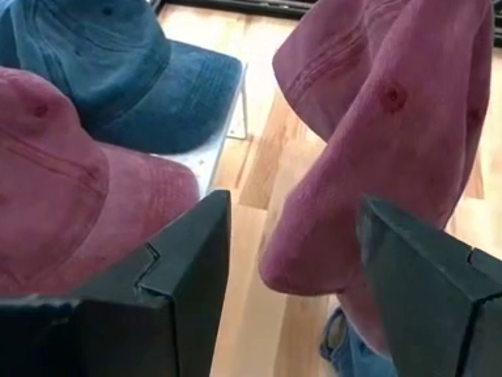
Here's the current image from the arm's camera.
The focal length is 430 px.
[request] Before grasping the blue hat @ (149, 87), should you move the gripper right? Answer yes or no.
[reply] No.
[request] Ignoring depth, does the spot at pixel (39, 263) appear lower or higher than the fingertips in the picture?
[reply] Lower.
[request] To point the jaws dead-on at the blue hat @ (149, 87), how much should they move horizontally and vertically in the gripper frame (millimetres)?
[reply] Left: 118mm, down: 32mm.
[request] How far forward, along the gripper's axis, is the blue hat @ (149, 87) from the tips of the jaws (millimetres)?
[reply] 312mm.
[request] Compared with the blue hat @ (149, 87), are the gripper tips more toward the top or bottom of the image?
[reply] Bottom.
